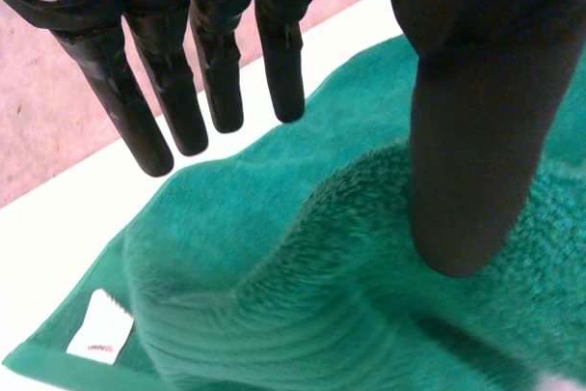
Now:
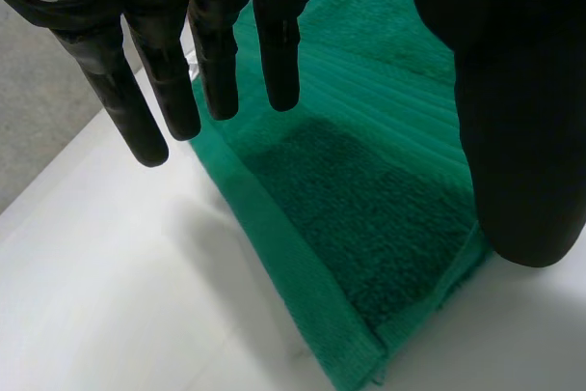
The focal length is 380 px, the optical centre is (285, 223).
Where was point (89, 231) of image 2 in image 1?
out of view
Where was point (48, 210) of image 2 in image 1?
out of view
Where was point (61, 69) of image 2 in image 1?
[1, 145]
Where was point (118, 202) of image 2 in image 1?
out of view
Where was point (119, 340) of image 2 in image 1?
out of view
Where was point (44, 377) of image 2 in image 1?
out of view
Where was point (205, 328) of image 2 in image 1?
out of view
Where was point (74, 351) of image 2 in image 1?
out of view
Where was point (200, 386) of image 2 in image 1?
out of view
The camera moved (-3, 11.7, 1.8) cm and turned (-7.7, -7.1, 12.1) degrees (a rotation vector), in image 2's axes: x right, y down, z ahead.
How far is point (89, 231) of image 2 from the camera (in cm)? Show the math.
In image 1: out of view, so can't triangulate
Depth by eye ≈ 30.7 cm
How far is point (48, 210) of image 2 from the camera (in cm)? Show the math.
In image 1: out of view, so can't triangulate
Depth by eye ≈ 41.3 cm
